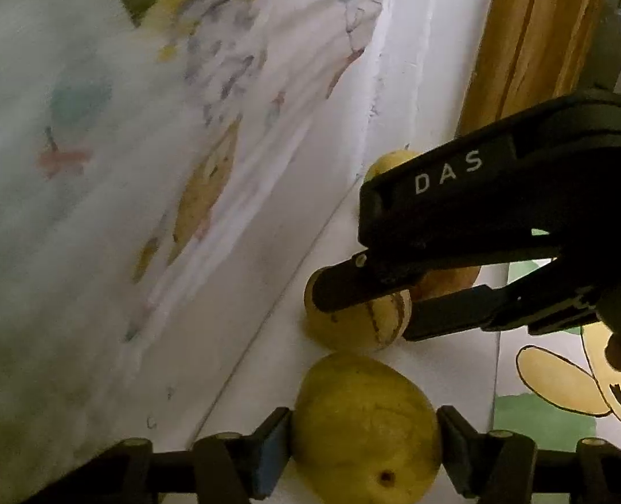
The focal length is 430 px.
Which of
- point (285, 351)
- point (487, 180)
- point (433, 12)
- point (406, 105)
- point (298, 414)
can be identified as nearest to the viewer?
point (487, 180)

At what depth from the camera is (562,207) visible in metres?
0.087

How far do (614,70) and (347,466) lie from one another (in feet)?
1.753

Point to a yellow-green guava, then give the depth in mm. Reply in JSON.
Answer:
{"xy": [369, 434], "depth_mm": 118}

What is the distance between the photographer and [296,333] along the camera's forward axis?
8.20 inches

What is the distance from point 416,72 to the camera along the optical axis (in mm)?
288

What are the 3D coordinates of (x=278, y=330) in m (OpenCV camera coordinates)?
(-0.016, 0.038, 0.208)

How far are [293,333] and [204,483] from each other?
134 mm

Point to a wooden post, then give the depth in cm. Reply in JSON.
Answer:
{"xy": [538, 13], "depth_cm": 23.0}

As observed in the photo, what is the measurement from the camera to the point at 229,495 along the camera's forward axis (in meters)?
0.070

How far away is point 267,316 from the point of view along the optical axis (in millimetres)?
213

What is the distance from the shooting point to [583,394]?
0.626 feet

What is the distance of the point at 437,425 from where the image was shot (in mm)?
124

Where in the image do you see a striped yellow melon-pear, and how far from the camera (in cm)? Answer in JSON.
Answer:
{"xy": [356, 320], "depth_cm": 18.5}

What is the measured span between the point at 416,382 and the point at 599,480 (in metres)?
0.136

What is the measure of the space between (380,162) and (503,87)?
11.2cm

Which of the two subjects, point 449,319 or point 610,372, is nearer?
point 449,319

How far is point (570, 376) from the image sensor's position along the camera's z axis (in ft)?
0.661

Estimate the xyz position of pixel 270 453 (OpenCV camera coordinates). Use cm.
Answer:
(-1.2, 5.5, 10.7)

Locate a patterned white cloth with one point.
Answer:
[73, 174]

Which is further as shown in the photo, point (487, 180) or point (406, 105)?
point (406, 105)
